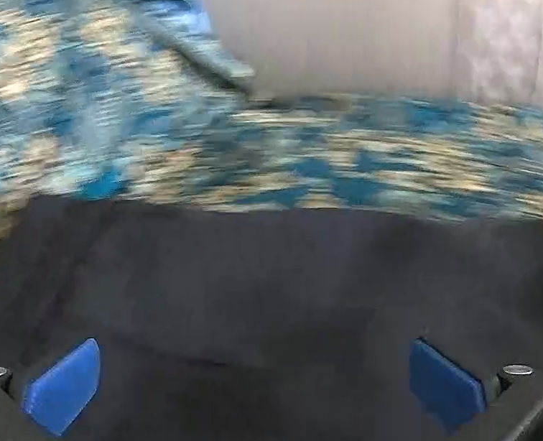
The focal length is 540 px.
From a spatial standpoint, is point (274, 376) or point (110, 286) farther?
point (110, 286)

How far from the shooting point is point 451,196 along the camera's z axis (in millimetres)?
347

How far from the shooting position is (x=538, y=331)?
221 mm

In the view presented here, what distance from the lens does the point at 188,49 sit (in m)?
0.50

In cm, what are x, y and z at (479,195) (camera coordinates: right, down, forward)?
(14.2, -1.6, 34.6)

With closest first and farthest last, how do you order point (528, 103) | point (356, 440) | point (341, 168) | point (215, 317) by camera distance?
1. point (356, 440)
2. point (215, 317)
3. point (341, 168)
4. point (528, 103)

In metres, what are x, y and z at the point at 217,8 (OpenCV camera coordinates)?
(-0.057, -0.228, 0.543)

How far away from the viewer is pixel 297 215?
0.27 metres

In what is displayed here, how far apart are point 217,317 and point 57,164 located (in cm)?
17.4

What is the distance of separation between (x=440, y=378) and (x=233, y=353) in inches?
4.92

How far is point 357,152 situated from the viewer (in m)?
0.42

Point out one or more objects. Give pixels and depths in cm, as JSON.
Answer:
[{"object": "pants", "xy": [296, 275], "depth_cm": 25.1}]

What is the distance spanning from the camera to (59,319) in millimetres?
225

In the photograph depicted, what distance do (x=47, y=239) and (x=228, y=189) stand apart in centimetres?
15.2

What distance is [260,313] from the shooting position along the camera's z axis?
23.9 cm

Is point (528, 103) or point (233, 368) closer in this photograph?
point (233, 368)

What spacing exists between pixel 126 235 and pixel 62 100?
16.0 centimetres

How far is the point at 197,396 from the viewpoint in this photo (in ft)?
0.69
